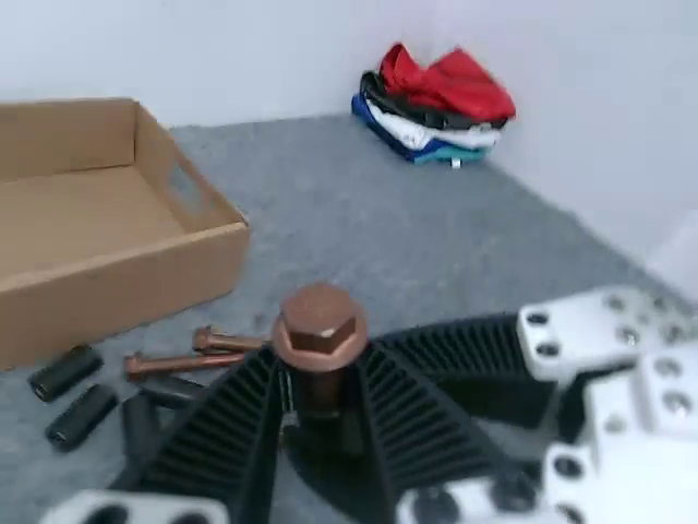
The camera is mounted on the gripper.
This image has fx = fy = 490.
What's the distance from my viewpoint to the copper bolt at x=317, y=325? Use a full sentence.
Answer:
The distance from the camera to the copper bolt at x=317, y=325 is 0.109 m.
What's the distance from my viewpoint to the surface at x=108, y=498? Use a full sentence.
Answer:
The distance from the camera to the surface at x=108, y=498 is 0.073 m.
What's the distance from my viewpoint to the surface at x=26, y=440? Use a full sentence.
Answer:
The distance from the camera to the surface at x=26, y=440 is 0.260 m.
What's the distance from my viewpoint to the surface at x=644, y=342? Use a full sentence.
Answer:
The distance from the camera to the surface at x=644, y=342 is 0.116 m.
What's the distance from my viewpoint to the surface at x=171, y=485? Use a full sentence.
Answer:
The distance from the camera to the surface at x=171, y=485 is 0.081 m.
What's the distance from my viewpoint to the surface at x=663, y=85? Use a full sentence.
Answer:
The distance from the camera to the surface at x=663, y=85 is 0.555 m.
